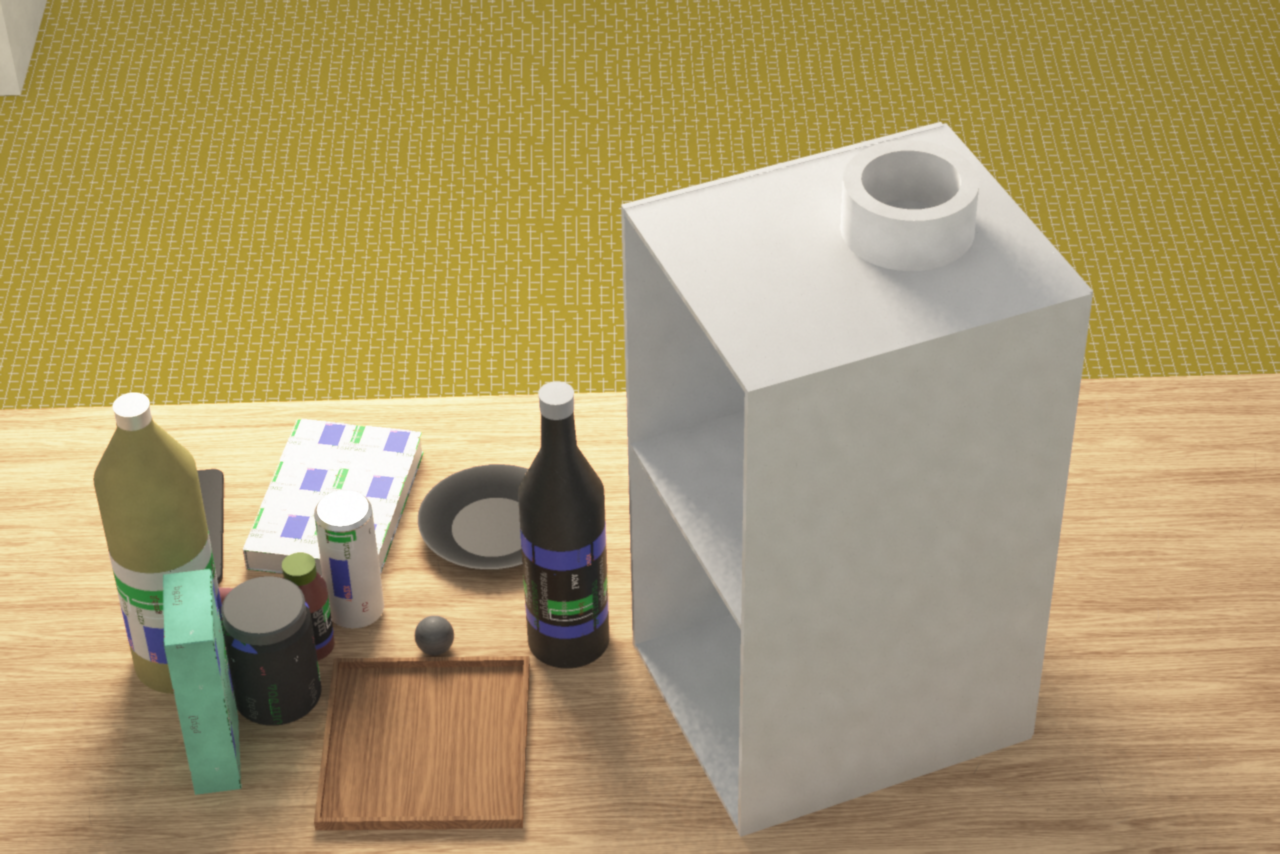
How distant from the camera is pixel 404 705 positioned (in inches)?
88.80

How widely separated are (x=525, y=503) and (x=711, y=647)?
246mm

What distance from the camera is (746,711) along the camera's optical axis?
2037 millimetres

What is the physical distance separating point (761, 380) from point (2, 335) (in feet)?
7.465

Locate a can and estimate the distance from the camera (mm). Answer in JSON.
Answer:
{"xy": [349, 558], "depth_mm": 2265}

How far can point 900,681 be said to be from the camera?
82.36 inches

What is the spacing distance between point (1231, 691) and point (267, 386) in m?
1.852

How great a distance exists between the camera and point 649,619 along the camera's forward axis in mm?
2289

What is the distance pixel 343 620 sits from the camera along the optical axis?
91.34 inches

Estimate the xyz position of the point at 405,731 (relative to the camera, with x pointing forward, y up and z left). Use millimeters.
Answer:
(2233, -271, 209)

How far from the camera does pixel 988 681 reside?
84.26 inches

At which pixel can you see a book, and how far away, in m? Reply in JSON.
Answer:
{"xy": [325, 471], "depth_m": 2.453}

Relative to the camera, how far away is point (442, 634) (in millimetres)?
2282

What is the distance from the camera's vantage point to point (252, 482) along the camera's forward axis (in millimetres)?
2482

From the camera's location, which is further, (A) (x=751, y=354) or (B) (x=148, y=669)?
(B) (x=148, y=669)

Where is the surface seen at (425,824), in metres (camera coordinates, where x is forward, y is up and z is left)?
(2.149, -0.341, 0.184)

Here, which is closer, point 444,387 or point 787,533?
point 787,533

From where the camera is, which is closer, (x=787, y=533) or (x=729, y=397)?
(x=787, y=533)

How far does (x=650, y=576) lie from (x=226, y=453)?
51.0 centimetres
